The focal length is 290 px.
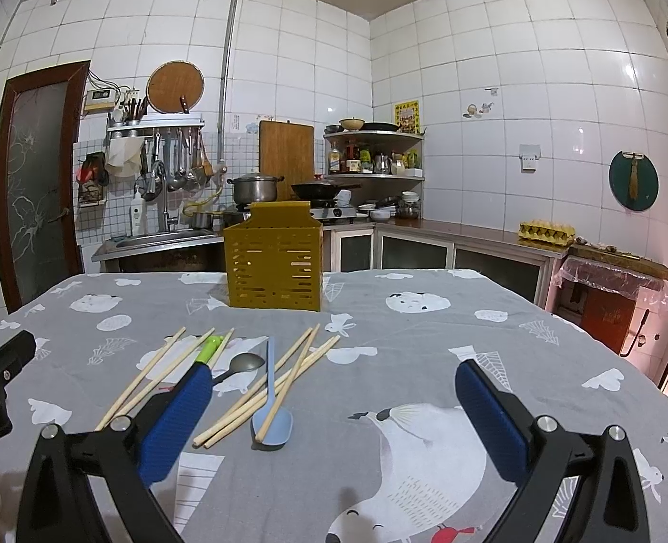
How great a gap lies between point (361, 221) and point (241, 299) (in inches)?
57.84

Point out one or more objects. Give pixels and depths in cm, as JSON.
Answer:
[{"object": "desk", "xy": [427, 344], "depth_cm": 34.7}, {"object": "yellow holder", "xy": [274, 267], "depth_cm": 44.7}]

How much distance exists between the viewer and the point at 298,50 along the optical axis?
1.770 m

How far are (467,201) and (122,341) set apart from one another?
202.3 centimetres

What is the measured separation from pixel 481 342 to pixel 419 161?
200.3 centimetres

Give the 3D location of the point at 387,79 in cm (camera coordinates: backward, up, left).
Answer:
(-212.3, 165.4, -46.6)

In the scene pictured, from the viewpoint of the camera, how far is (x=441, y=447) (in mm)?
186

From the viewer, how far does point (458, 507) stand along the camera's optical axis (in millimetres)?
131

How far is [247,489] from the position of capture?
0.490ft

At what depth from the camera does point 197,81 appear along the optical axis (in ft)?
4.605

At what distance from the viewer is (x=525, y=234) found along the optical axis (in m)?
1.308

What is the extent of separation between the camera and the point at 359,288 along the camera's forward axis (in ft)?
1.786

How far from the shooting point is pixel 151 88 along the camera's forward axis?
1.240 metres

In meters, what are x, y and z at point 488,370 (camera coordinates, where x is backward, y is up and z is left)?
(-0.280, -0.109, -0.171)

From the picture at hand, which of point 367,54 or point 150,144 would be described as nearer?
point 150,144

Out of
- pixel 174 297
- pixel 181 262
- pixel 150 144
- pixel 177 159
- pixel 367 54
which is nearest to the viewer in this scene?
pixel 174 297

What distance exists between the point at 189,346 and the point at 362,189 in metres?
2.191

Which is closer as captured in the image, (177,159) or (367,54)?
(177,159)
